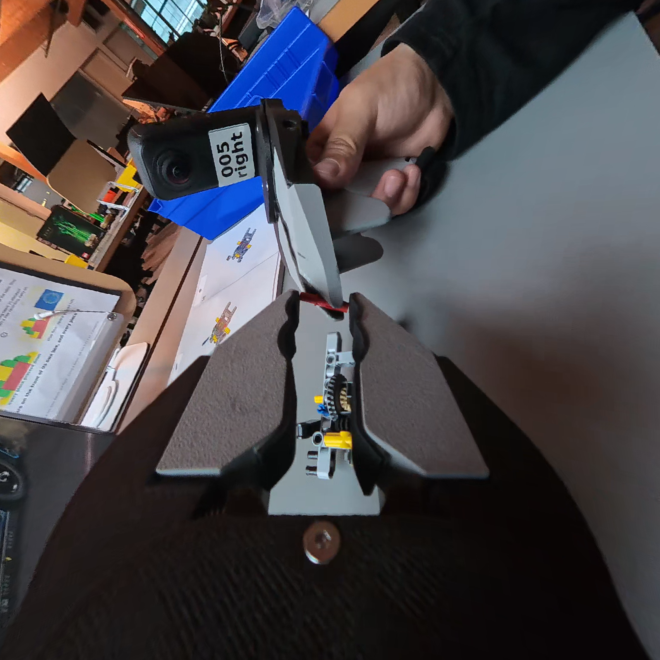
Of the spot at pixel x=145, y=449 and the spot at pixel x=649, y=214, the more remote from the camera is the spot at pixel x=649, y=214.
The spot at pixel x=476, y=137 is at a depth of 21.6 centimetres.
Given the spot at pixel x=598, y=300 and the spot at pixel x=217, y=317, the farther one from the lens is the spot at pixel x=217, y=317.
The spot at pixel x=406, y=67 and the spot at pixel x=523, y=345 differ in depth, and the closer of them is the spot at pixel x=523, y=345.
